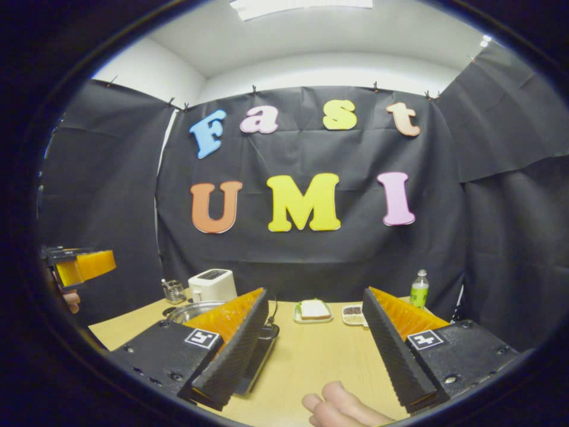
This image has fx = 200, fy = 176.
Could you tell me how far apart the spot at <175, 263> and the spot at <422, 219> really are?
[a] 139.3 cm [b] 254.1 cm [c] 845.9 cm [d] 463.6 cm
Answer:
[a] 139.3 cm
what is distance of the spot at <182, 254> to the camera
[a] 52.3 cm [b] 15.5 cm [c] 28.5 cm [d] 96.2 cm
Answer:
[d] 96.2 cm
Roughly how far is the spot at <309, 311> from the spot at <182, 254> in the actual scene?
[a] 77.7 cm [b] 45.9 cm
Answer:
[a] 77.7 cm
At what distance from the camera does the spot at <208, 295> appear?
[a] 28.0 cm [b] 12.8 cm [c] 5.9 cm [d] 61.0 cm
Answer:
[d] 61.0 cm
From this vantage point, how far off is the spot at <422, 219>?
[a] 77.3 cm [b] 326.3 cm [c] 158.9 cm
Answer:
[a] 77.3 cm
